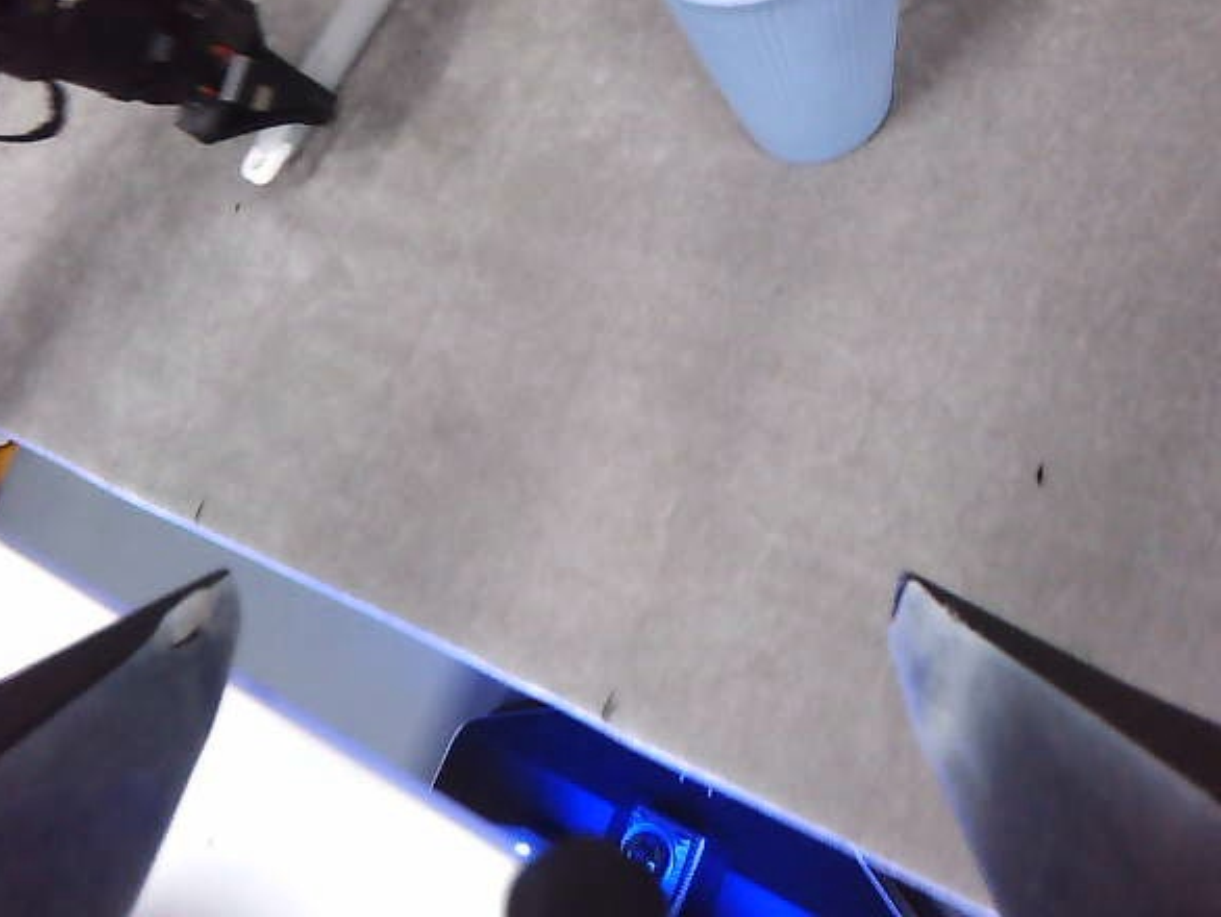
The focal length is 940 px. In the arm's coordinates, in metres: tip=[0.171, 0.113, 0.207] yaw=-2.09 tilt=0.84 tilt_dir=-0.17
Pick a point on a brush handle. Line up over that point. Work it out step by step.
Brush handle: pixel (357, 11)
Going straight down, the gripper lands at: (788, 723)
Error right in the image ≈ -0.187 m
Error up in the image ≈ 0.356 m
Image right, in the arm's axes = (cos(yaw), sin(yaw)) = (cos(-2.09), sin(-2.09)) = (-0.496, -0.868)
Image up, in the arm's axes = (-sin(yaw), cos(yaw)) = (0.868, -0.496)
Move = error right * image right + error up * image up = -0.187 * (-0.496, -0.868) + 0.356 * (0.868, -0.496) = (0.402, -0.014) m
Target = tip + move = (0.171, 0.113) + (0.402, -0.014) = (0.573, 0.099) m
Distance to move = sqrt(0.402^2 + (-0.014)^2) = 0.402 m
Already lined up (within 0.02 m)? 0.402 >= 0.02, so no
